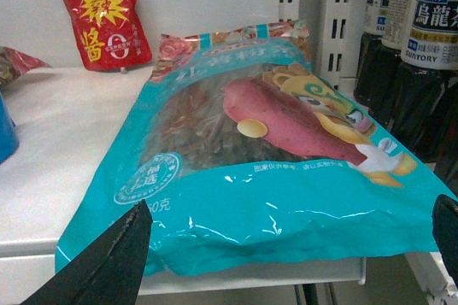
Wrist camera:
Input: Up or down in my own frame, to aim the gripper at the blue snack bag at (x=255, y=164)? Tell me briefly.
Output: Move the gripper down.
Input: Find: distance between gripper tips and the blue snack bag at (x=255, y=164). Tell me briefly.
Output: Approximately 0.096m.
